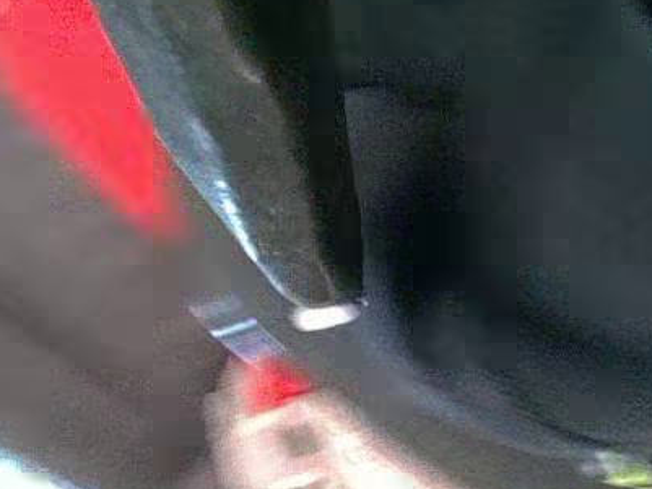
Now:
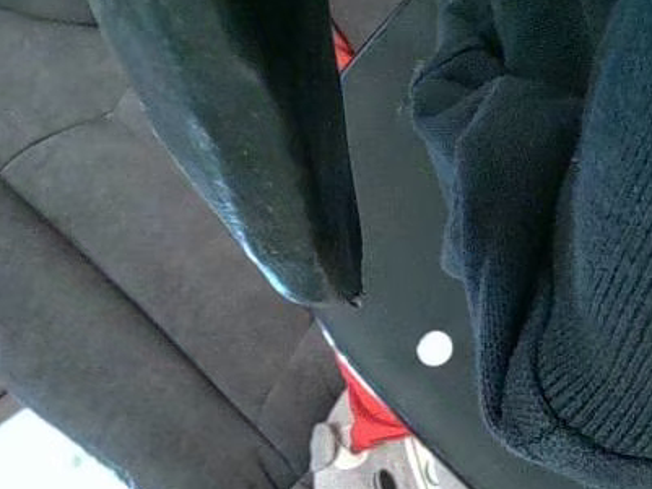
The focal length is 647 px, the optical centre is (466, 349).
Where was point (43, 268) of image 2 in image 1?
out of view
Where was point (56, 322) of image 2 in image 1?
out of view
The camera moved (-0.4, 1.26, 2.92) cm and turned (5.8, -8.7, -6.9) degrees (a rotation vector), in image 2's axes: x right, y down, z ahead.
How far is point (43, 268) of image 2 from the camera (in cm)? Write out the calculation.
Match in image 1: out of view, so can't triangulate
Depth by eye ≈ 72.5 cm
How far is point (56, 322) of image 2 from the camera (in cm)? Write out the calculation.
Match in image 1: out of view, so can't triangulate
Depth by eye ≈ 72.2 cm
